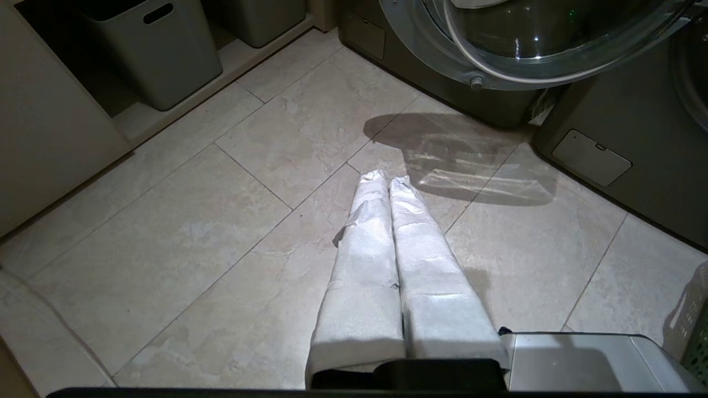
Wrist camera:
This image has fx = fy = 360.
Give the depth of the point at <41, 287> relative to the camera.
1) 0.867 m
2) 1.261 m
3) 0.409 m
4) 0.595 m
1
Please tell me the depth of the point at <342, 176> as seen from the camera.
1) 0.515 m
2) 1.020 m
2
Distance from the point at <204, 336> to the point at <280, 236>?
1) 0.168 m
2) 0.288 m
2
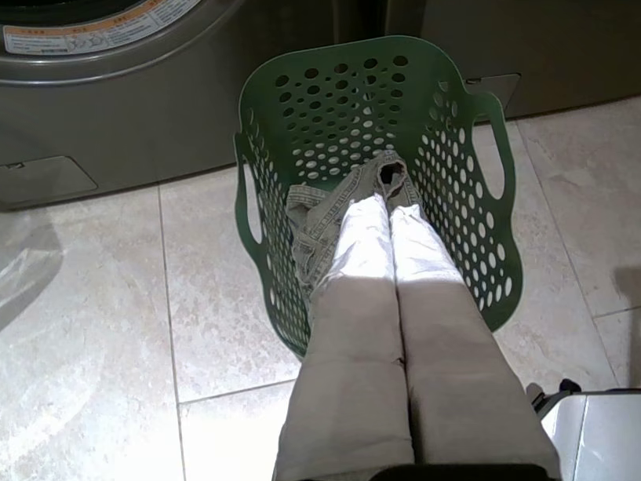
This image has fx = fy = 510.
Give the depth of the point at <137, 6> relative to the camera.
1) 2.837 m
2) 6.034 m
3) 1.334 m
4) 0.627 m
4
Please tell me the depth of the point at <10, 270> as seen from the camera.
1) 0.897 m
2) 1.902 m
1
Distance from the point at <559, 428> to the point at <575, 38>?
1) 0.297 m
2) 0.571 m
2
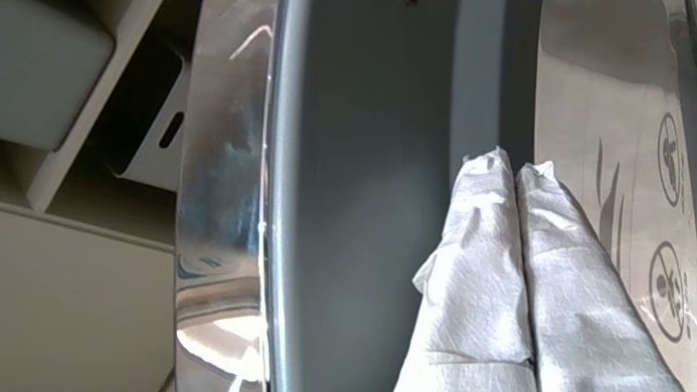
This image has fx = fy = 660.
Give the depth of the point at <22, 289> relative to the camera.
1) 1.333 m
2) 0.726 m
1
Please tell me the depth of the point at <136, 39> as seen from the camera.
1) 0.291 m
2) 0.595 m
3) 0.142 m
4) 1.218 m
4
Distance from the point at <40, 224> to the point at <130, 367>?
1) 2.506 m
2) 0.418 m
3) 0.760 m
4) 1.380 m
2
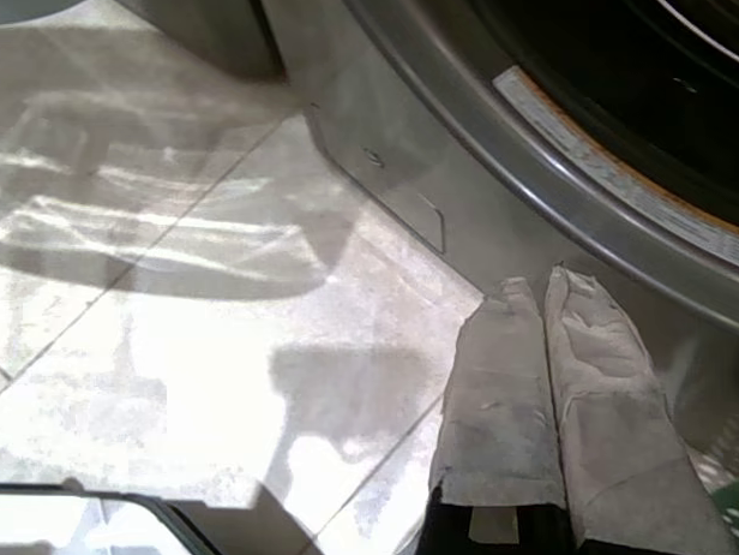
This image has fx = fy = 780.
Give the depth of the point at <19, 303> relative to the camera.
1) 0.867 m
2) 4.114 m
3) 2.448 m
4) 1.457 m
1
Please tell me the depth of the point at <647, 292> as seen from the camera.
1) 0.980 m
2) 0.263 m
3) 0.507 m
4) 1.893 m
3
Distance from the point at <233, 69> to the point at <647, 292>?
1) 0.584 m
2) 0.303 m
1
